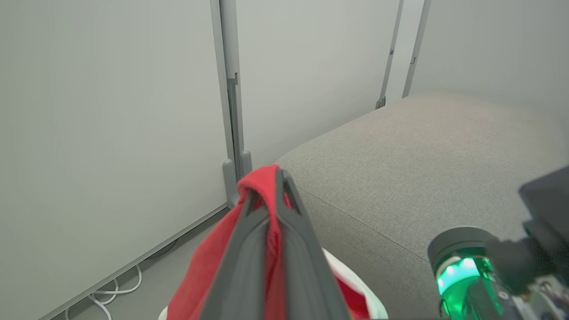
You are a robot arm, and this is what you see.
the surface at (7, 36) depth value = 349 millimeters.
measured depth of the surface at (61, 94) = 427 millimeters.
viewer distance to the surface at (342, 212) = 452 millimeters.
